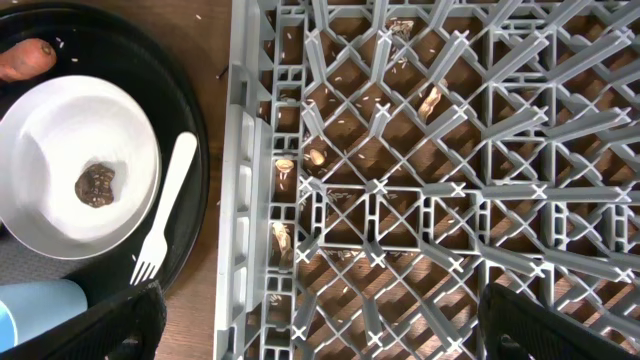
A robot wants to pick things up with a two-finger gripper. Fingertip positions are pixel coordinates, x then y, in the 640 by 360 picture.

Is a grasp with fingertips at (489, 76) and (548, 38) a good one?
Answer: Yes

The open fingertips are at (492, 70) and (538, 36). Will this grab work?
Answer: Yes

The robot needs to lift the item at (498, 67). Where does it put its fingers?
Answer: [[495, 26], [543, 85]]

